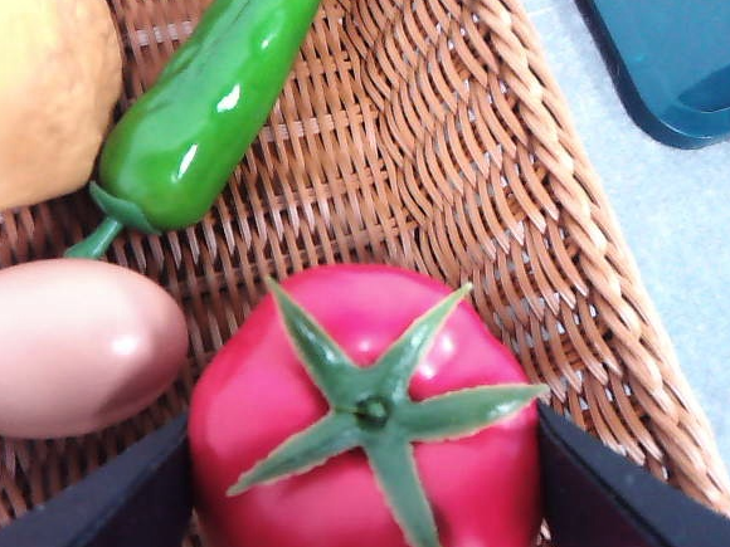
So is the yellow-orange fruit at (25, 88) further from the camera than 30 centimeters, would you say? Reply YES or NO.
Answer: NO
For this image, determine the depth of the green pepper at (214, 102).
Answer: That's 16.1 centimeters.
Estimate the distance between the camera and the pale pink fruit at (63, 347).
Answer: It's 13.3 centimeters away.
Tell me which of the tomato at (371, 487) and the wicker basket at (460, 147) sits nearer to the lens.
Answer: The tomato is nearer the lens.
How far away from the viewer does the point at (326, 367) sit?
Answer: The camera is 10.8 centimeters from the point at (326, 367).
